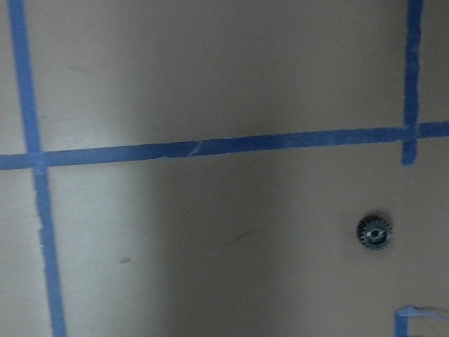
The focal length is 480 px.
the small black bearing gear observed depth (centimetres) = 32.3
the small black bearing gear - width (centimetres) = 2.3
